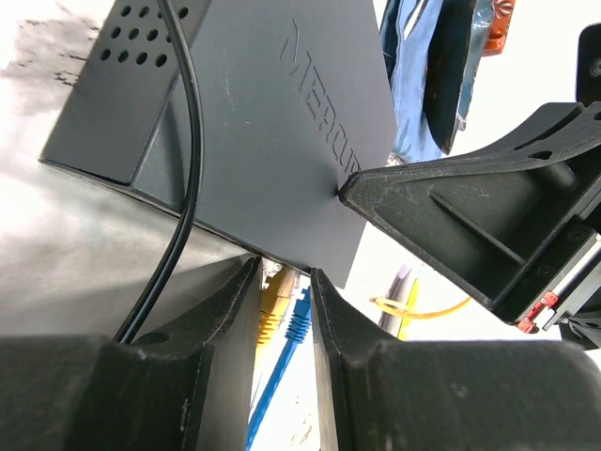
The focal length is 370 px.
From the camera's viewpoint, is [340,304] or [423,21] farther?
[423,21]

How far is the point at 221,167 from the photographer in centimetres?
8.0

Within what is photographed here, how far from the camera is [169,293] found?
113mm

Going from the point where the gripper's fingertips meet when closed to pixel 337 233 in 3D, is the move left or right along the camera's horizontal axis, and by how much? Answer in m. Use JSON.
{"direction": "right", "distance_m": 0.022}

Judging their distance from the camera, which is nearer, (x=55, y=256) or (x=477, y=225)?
(x=55, y=256)

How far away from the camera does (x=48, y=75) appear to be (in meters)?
0.07

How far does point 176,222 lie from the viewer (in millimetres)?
107

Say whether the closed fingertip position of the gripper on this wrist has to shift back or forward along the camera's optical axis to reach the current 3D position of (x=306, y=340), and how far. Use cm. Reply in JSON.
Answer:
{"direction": "forward", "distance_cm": 10.1}

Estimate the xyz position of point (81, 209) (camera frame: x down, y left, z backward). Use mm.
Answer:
(-5, 48, -80)

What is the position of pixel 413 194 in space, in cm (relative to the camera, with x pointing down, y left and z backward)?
(-1.4, -4.5, -14.9)

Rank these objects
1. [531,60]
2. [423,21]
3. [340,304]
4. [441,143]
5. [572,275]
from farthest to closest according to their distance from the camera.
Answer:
[531,60] → [441,143] → [423,21] → [572,275] → [340,304]

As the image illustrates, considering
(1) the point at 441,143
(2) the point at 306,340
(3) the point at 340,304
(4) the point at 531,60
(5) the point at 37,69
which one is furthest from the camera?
(4) the point at 531,60

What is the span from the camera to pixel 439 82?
0.35 m

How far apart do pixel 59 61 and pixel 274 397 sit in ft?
0.68

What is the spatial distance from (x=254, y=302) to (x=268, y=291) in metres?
0.03

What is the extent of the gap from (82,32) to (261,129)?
0.04m

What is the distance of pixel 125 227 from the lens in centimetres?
9.1

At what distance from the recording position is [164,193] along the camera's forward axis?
67 millimetres

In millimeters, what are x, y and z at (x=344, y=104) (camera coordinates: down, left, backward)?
(-45, -15, -133)

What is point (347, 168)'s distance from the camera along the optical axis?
155 millimetres

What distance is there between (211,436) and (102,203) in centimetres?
5.6

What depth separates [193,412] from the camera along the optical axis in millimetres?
59

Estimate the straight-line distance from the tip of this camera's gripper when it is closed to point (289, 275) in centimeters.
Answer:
0.1

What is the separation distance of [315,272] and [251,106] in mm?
70

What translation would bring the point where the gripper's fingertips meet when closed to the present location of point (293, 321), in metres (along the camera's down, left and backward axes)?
(0.029, -0.001, -0.042)

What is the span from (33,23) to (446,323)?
2.534 ft

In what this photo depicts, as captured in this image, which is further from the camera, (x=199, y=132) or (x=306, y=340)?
(x=306, y=340)
